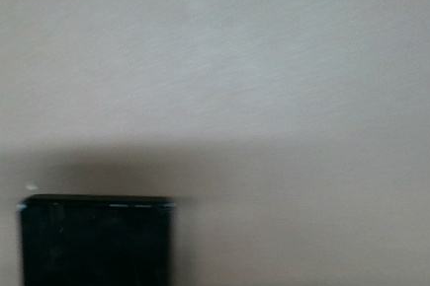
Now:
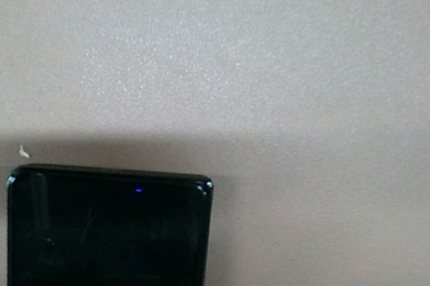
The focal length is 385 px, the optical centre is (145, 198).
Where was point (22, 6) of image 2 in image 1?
[24, 78]
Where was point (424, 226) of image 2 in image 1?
[353, 231]
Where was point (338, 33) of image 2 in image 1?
[268, 82]
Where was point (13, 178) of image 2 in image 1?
[22, 205]
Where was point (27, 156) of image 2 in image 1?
[33, 188]
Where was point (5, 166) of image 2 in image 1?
[17, 196]
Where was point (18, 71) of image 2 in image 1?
[24, 126]
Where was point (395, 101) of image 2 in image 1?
[320, 132]
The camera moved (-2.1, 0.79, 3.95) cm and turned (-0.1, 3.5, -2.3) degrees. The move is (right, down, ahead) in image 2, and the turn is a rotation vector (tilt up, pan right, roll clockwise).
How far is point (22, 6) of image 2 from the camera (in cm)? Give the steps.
In image 1: (24, 78)
Lens distortion: small
Corrected for the turn = (24, 78) rotated by (0.1, -3.5, 2.3) degrees = (3, 69)
Disparity in y = 69 - 6 = 63 px
Pixels from centre = 69 - 198 = -129 px
Depth = (focal length * move down - pixels from centre * move ahead) / disparity = (385 * 0.79 - (-129) * 3.95) / 63 = (304.15 - (-509.55)) / 63 = 813.7 / 63 = 12.9 cm
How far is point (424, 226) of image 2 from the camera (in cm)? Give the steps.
In image 1: (353, 231)
Lens distortion: small
Corrected for the turn = (353, 231) rotated by (0.1, -3.5, 2.3) degrees = (322, 237)
Disparity in x = 322 - 424 = -102 px
Pixels from centre = 322 - 145 = 177 px
Depth = (focal length * move right - pixels from centre * move ahead) / disparity = (385 * (-2.1) - 177 * 3.95) / (-102) = (-808.5 - 699.15) / (-102) = -1507.65 / (-102) = 14.8 cm
